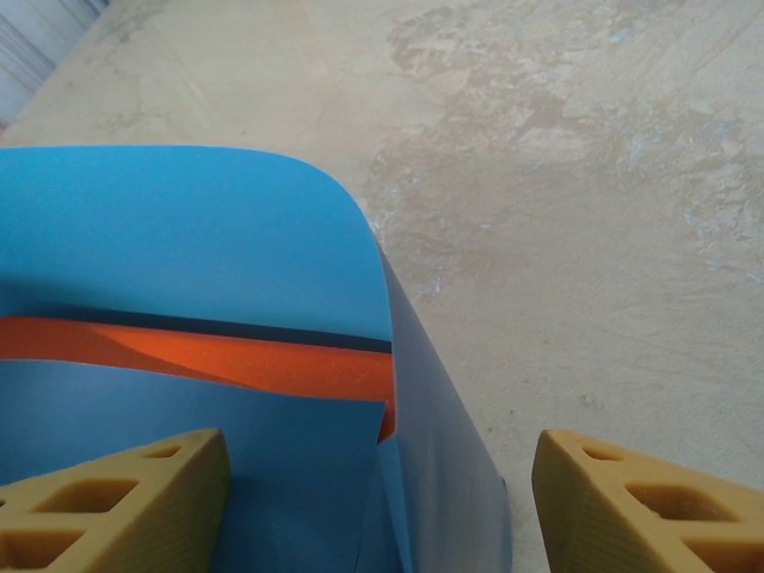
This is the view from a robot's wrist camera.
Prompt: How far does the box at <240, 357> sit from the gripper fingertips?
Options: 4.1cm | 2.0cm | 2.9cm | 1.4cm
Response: 4.1cm

